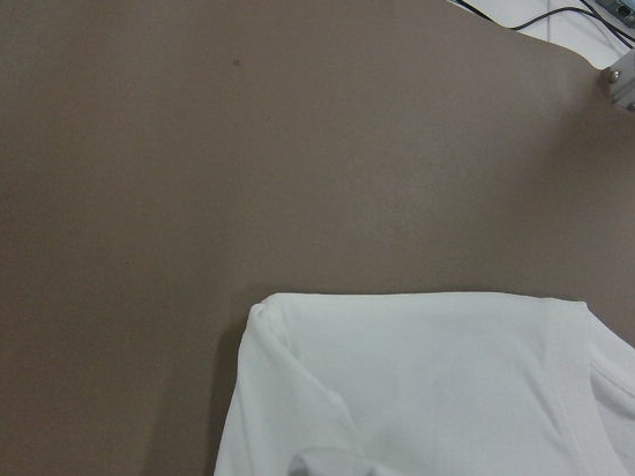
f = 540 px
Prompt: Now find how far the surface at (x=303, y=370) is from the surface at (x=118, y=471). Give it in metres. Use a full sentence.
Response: The distance from the surface at (x=118, y=471) to the surface at (x=303, y=370) is 0.078m.

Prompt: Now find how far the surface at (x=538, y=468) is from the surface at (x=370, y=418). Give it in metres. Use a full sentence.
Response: The distance from the surface at (x=370, y=418) to the surface at (x=538, y=468) is 0.086m.

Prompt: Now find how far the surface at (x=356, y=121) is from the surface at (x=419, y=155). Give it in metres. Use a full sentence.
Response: The distance from the surface at (x=419, y=155) to the surface at (x=356, y=121) is 0.041m.

